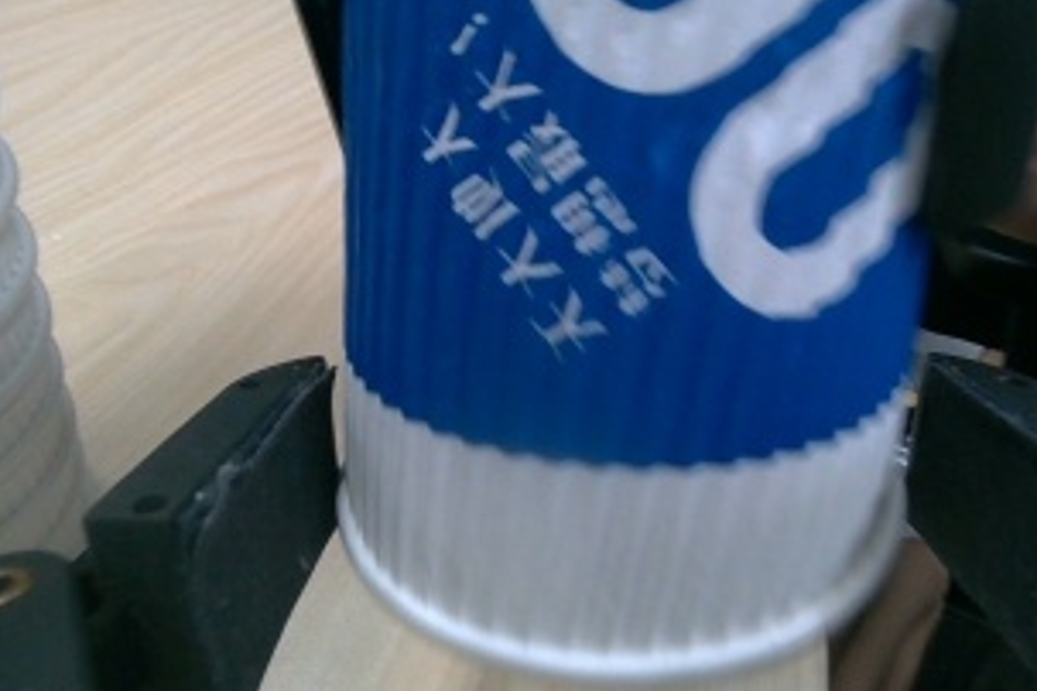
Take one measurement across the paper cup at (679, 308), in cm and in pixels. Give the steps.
True size ≈ 5.6 cm
Endpoints: (346, 304), (914, 311)
Size in pixels = √((914 − 346)² + (311 − 304)²) = 568 px
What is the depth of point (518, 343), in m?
0.07
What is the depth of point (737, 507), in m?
0.07
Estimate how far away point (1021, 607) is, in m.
0.08
